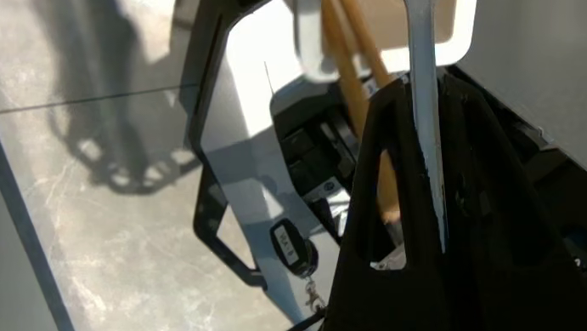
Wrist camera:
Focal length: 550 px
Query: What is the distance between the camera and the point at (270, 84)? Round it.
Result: The depth of the point at (270, 84) is 62 centimetres.
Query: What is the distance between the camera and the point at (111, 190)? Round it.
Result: The depth of the point at (111, 190) is 95 centimetres.
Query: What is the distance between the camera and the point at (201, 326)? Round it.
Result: The depth of the point at (201, 326) is 116 centimetres.
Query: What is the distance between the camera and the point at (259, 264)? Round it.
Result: The depth of the point at (259, 264) is 77 centimetres.
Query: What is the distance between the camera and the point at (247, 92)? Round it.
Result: The depth of the point at (247, 92) is 62 centimetres.
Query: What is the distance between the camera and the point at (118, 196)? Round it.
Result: The depth of the point at (118, 196) is 96 centimetres.
